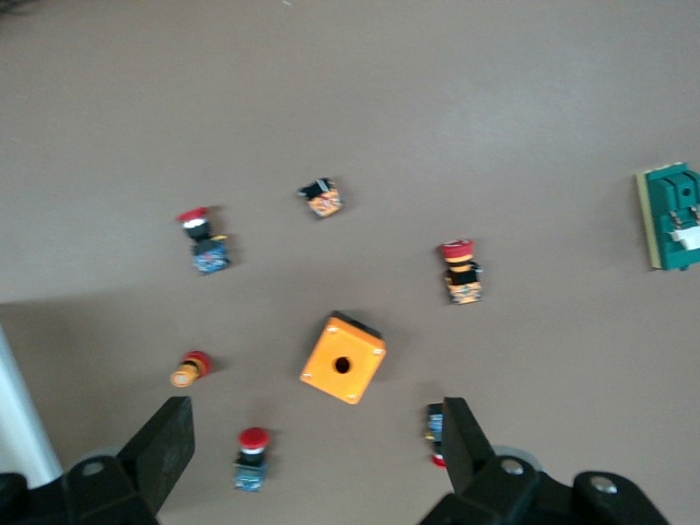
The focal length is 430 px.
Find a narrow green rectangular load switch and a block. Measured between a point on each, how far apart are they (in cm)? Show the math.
Narrow green rectangular load switch: at (669, 188), depth ≈ 46.6 cm
Block: at (348, 354), depth ≈ 49.3 cm
Offset in the image plane ≈ 40.4 cm
Depth offset = 49.3 - 46.6 = 2.7 cm
Straight-line distance = √(offset in the image plane² + depth offset²) = √(40.4² + 2.7²) = 40.5 cm
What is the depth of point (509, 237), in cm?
52.6
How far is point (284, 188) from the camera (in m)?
0.524
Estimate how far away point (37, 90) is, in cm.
51.3
